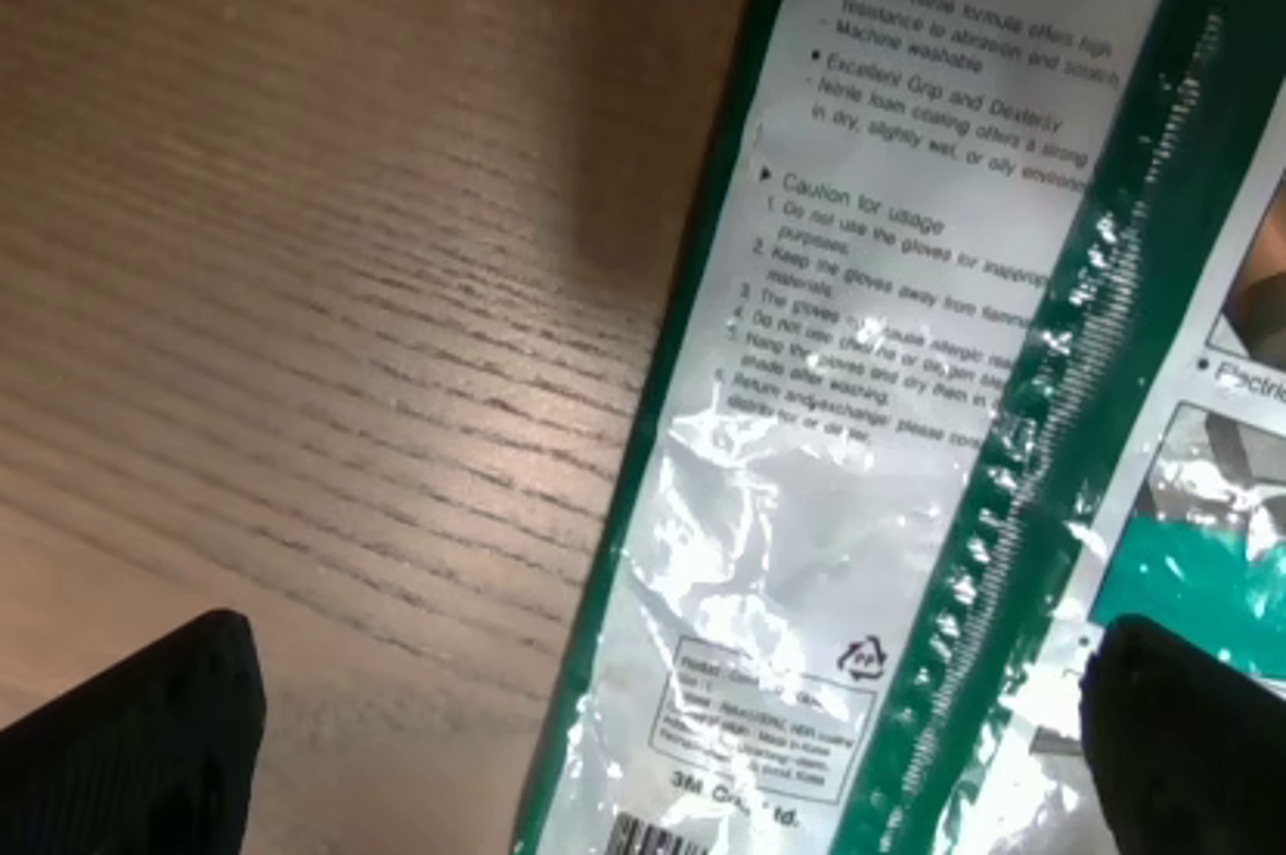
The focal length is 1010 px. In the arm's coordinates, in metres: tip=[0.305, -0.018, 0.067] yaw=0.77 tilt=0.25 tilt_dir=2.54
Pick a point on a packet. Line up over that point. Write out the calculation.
Packet: pixel (1129, 326)
Spot straight below the gripper: (683, 420)
Gap right in the image ≈ 0.068 m
Gap up in the image ≈ 0.019 m
Image right, in the arm's axes = (cos(yaw), sin(yaw)) = (cos(0.77), sin(0.77)) = (0.718, 0.696)
Image up, in the arm's axes = (-sin(yaw), cos(yaw)) = (-0.696, 0.718)
Move = gap right × image right + gap up × image up = 0.068 × (0.718, 0.696) + 0.019 × (-0.696, 0.718) = (0.036, 0.061) m
Target = tip + move = (0.305, -0.018) + (0.036, 0.061) = (0.341, 0.043) m
Distance to move = √(0.036² + 0.061²) = 0.071 m
Lined up before the move (within 0.02 m)? 0.071 ≥ 0.02, so no
